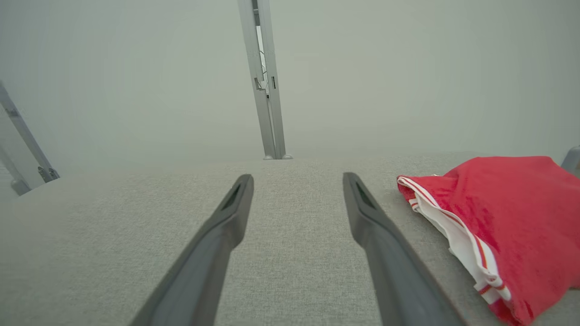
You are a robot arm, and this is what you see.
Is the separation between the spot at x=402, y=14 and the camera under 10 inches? No.
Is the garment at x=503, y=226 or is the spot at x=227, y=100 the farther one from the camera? It's the spot at x=227, y=100.
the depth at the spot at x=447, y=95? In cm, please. About 64 centimeters from the camera.
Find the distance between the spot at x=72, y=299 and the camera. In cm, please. 22 centimeters, roughly.
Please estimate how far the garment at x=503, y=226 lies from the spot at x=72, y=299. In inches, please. I'd say 17 inches.
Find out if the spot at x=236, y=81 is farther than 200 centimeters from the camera No.
